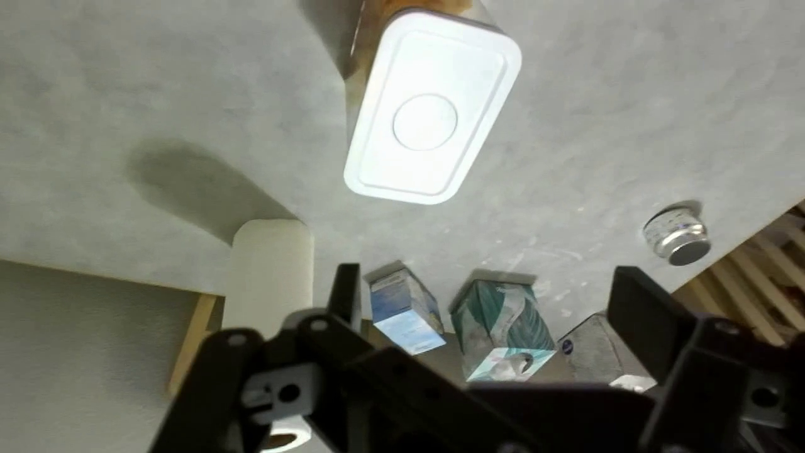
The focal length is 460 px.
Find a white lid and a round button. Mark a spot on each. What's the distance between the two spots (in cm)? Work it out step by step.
White lid: at (445, 68), depth ≈ 33.2 cm
Round button: at (426, 118), depth ≈ 36.0 cm
Difference in the image plane ≈ 3.2 cm
Depth difference = 36.0 - 33.2 = 2.8 cm
Distance = √(difference in the image plane² + depth difference²) = √(3.2² + 2.8²) = 4.3 cm
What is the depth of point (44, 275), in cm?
69.1
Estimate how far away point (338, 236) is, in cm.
68.1
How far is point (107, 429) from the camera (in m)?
0.61
